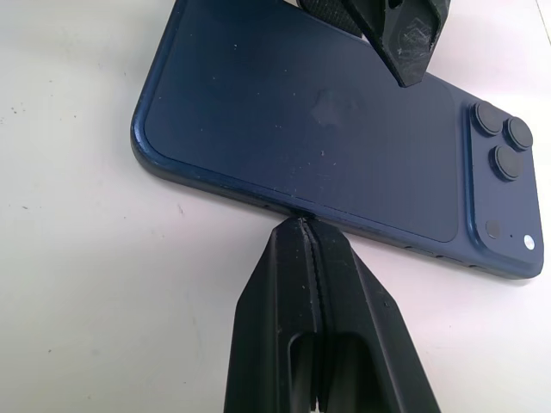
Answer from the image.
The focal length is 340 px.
Relative to the camera, the surface at (108, 44) sits at a depth of 11 cm.
The distance between the lens and the surface at (250, 113) is 10 cm.
The surface at (102, 244) is at a depth of 9 cm.
From the camera's viewpoint, the farther of the surface at (71, 188) and the surface at (351, 103) is the surface at (351, 103).
From the look of it, the surface at (201, 42) is 10 cm from the camera.
The surface at (361, 186) sits 11 cm from the camera.
The vector from the surface at (102, 244) to the surface at (201, 42) has a length of 7 cm.
Between the surface at (351, 103) and the surface at (108, 44), the distance is 8 cm.
